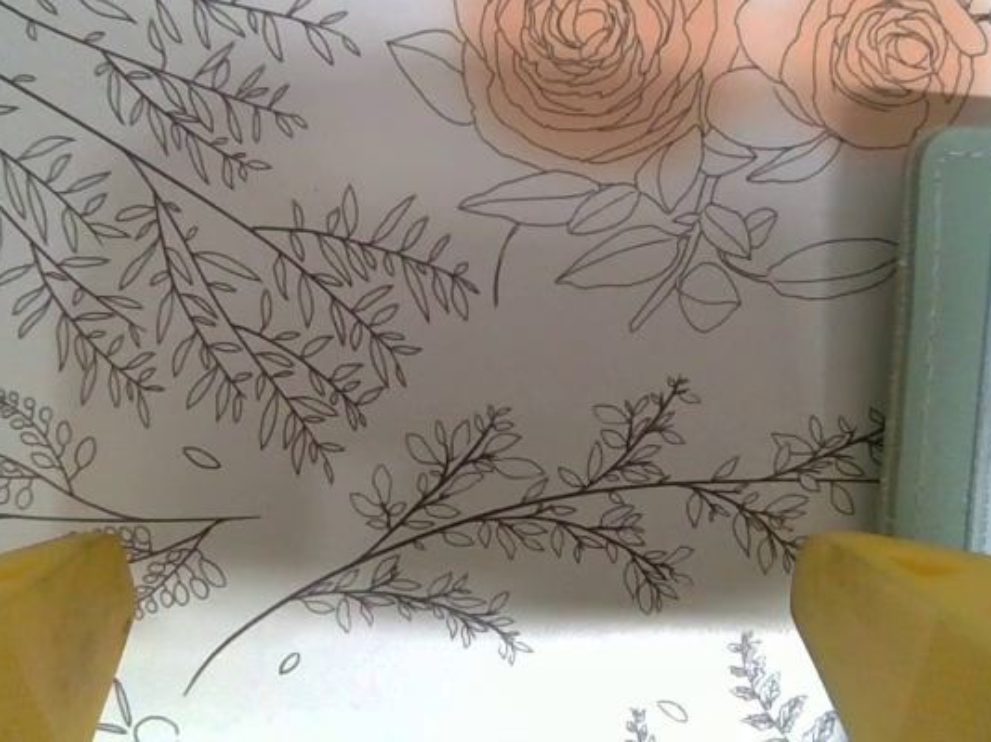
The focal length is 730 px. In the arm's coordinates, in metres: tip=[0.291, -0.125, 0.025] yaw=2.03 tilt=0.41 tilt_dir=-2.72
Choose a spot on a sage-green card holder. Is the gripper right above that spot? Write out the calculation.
Sage-green card holder: pixel (975, 439)
Spot straight below the gripper: (486, 526)
Offset right in the image ≈ 0.067 m
Offset up in the image ≈ 0.014 m
Image right, in the arm's axes = (cos(yaw), sin(yaw)) = (cos(2.03), sin(2.03)) = (-0.443, 0.896)
Image up, in the arm's axes = (-sin(yaw), cos(yaw)) = (-0.896, -0.443)
Move = offset right × image right + offset up × image up = 0.067 × (-0.443, 0.896) + 0.014 × (-0.896, -0.443) = (-0.042, 0.054) m
New position = tip + move = (0.291, -0.125) + (-0.042, 0.054) = (0.249, -0.071) m
Length of the move = √((-0.042)² + 0.054²) = 0.068 m
Lined up (within 0.02 m)? 0.068 ≥ 0.02, so no
